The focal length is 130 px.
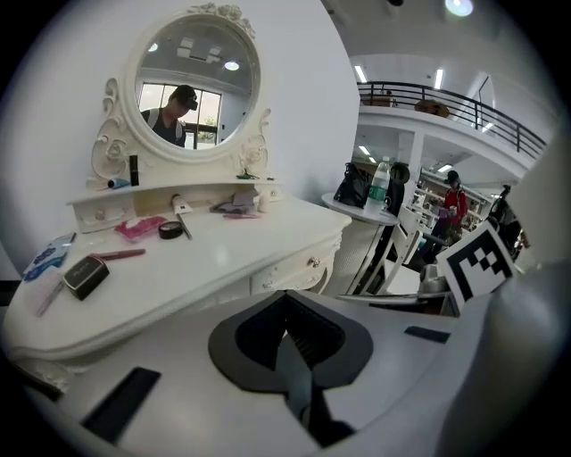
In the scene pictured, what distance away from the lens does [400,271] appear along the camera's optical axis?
737 millimetres

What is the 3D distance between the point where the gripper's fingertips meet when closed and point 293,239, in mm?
184

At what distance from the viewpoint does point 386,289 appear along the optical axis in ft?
1.927

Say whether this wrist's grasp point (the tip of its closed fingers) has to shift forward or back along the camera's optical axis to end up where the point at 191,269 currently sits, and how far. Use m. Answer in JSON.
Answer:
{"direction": "forward", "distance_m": 0.053}

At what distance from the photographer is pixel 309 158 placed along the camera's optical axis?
843mm

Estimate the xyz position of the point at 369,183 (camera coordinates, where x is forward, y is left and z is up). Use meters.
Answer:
(0.802, -0.581, 0.300)

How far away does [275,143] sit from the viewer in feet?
1.947

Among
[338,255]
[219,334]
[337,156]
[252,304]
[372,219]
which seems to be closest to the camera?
[219,334]

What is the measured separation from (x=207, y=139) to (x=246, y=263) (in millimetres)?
463

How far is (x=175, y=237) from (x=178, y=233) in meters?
0.012

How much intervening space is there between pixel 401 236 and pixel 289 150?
30.25 inches

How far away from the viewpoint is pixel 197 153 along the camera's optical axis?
375mm

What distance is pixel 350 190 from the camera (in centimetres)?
78.4

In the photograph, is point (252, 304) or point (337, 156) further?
point (337, 156)

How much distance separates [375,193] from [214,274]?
0.764 meters

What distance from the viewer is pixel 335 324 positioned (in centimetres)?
6.1

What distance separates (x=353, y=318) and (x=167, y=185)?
42.4 centimetres

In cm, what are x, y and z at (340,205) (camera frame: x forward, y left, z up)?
(77.8, -34.2, 13.3)

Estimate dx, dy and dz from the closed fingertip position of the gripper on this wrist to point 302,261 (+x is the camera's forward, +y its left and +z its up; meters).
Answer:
(0.238, -0.040, -0.037)

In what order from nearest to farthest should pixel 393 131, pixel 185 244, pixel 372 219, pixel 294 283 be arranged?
pixel 185 244 < pixel 294 283 < pixel 372 219 < pixel 393 131

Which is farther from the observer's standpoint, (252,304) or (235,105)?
(235,105)

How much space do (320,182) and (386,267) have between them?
826 millimetres

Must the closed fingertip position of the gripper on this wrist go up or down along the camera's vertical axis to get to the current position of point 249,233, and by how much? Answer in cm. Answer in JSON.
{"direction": "up", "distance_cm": 4.1}

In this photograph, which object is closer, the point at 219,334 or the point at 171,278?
the point at 219,334

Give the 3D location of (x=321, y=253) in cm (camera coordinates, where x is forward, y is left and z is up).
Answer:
(40.3, -11.6, -7.8)

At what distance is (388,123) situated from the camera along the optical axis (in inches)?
86.93

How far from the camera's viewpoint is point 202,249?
0.207 metres
